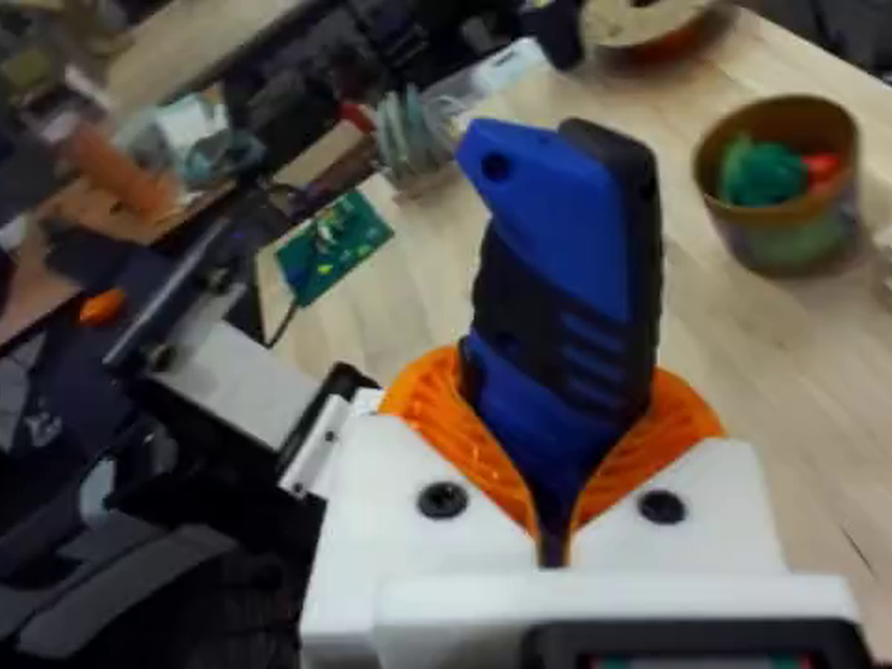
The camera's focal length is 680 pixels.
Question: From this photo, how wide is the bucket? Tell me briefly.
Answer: Maybe 5.1 inches.

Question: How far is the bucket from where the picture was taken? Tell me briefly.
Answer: Estimated at 22.7 inches.

